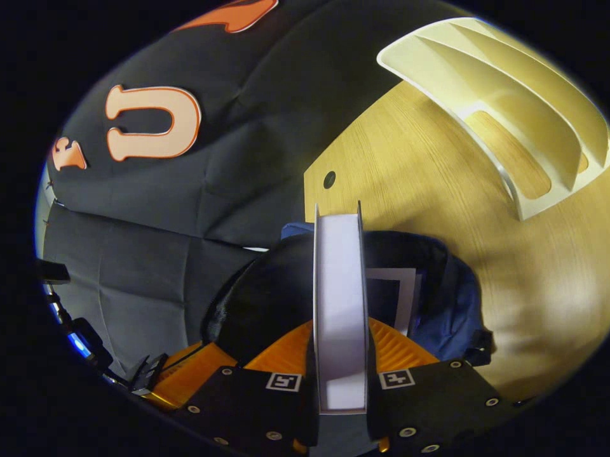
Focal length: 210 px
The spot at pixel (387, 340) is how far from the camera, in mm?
About 95 millimetres.
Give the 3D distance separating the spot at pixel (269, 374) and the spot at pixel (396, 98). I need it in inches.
About 22.1 inches.
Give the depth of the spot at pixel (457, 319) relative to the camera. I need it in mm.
About 198 millimetres.
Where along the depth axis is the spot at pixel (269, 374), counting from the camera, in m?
About 0.066 metres.
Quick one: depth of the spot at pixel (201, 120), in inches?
About 13.9 inches.
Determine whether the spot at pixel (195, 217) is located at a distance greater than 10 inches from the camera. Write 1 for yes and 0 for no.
1
